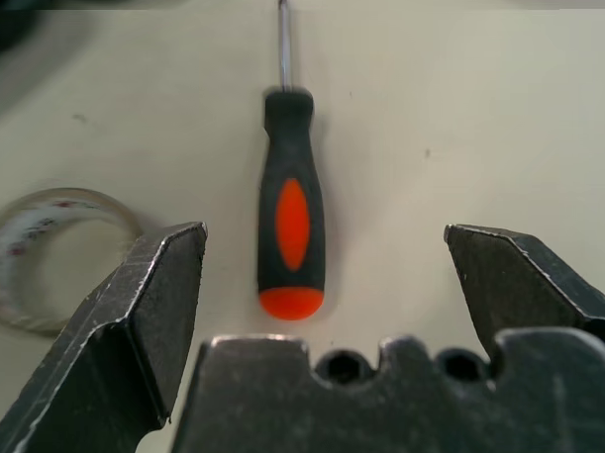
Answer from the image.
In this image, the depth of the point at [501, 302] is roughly 77 mm.
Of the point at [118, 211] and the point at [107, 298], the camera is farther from the point at [118, 211].
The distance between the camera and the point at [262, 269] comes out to 144 mm.
